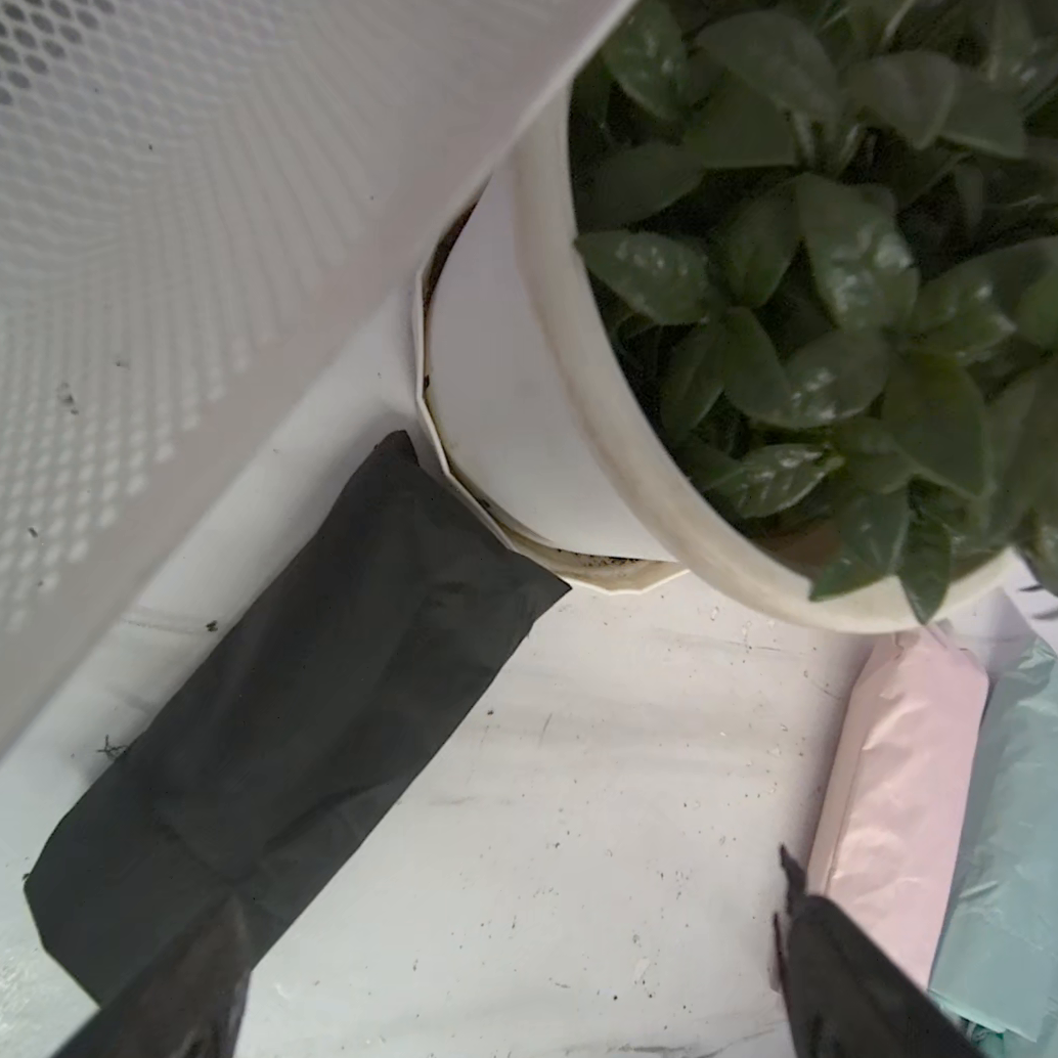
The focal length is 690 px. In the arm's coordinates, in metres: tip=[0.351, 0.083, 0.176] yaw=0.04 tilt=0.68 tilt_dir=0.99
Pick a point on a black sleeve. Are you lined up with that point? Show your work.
Black sleeve: pixel (297, 704)
Spot straight below the gripper: (357, 756)
Gap right in the picture ≈ -0.018 m
Gap up in the picture ≈ 0.016 m
Picture right, in the arm's axes = (cos(yaw), sin(yaw)) = (cos(0.04), sin(0.04)) = (0.999, 0.040)
Picture up, in the arm's axes = (-sin(yaw), cos(yaw)) = (-0.040, 0.999)
Move = gap right × picture right + gap up × picture up = -0.018 × (0.999, 0.040) + 0.016 × (-0.040, 0.999) = (-0.019, 0.015) m
New position = tip + move = (0.351, 0.083) + (-0.019, 0.015) = (0.332, 0.098) m
Distance to move = √((-0.019)² + 0.015²) = 0.024 m
Lined up (within 0.02 m)? 0.024 ≥ 0.02, so no
